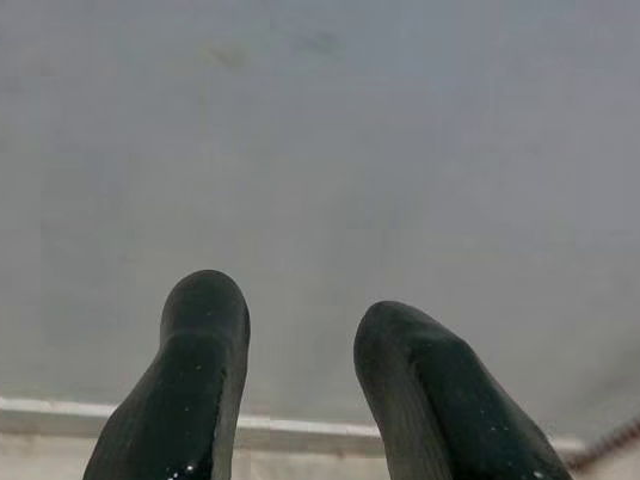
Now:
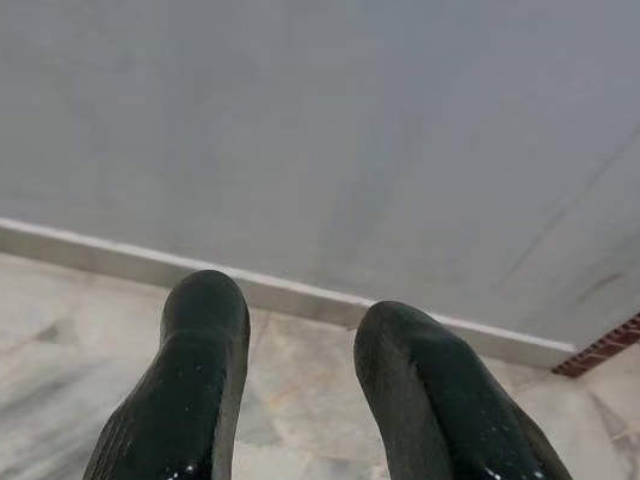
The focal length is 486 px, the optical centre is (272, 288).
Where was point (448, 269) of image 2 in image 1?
hidden
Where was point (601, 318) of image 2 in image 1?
[611, 415]
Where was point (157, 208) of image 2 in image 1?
[104, 364]
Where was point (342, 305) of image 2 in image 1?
[330, 435]
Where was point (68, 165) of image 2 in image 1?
out of view
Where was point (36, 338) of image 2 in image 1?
out of view
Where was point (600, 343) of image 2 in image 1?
[611, 439]
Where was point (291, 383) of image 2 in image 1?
out of view
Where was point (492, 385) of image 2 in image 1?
on the gripper
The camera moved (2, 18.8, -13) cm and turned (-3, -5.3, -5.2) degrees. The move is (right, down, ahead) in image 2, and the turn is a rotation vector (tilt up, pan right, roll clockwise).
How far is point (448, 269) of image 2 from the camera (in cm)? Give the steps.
Match in image 1: hidden, so can't triangulate
Depth by eye ≈ 88.1 cm
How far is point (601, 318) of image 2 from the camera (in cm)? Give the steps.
Match in image 1: (611, 415)
Lens distortion: small
With the camera's turn undone = (611, 415) rotated by (3, 5.3, 5.2) degrees = (664, 430)
Shift in y = 430 - 318 = 112 px
Pixels from centre = 430 - 288 = 142 px
Depth = (focal length * move down - pixels from centre * move ahead) / shift = (486 * 18.8 - 142 * (-13)) / 112 = (9136.8 - (-1846)) / 112 = 10982.8 / 112 = 98.1 cm
